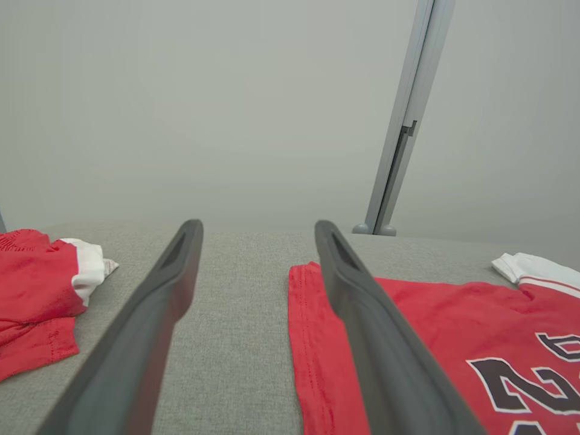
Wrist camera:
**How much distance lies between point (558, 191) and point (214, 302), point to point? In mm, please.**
892

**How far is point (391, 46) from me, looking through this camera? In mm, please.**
590

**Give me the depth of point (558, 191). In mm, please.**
758

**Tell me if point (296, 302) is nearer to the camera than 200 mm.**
No

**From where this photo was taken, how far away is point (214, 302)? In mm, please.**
283

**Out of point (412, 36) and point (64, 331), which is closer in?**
point (64, 331)

